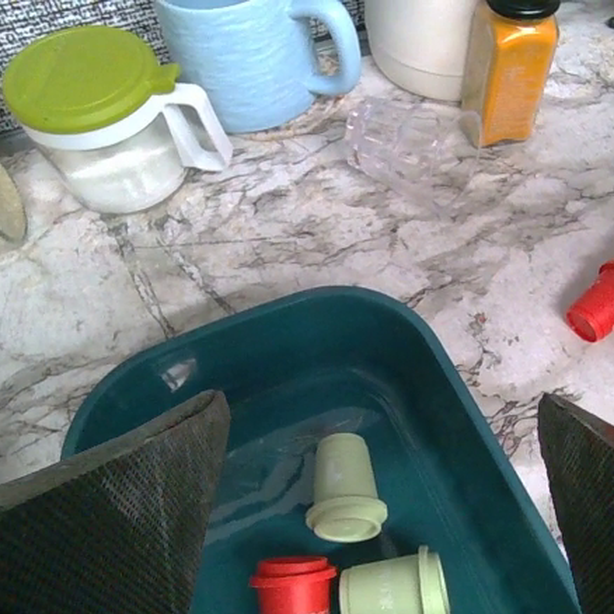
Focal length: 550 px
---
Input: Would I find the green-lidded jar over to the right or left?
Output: Left
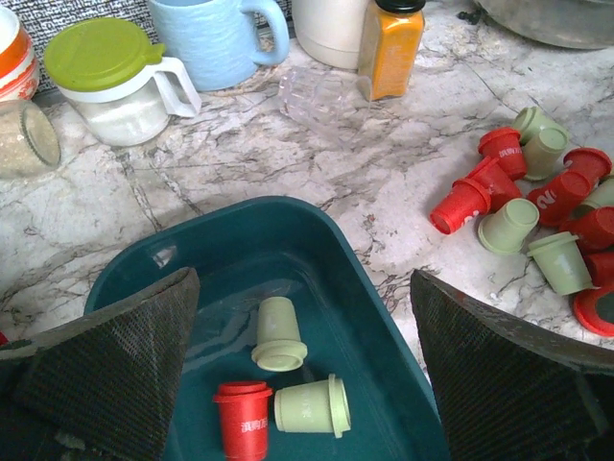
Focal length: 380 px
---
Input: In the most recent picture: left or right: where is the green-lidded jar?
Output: Left
